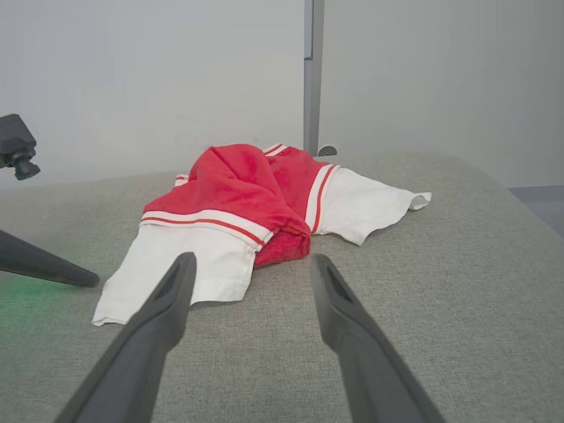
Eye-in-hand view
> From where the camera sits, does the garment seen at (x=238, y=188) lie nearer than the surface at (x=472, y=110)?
Yes.
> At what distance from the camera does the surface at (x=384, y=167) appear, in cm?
40.3
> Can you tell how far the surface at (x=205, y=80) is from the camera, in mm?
529
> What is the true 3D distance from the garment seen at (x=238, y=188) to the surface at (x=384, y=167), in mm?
225
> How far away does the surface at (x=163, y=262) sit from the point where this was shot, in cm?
24.9
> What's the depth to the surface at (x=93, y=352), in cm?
20.1
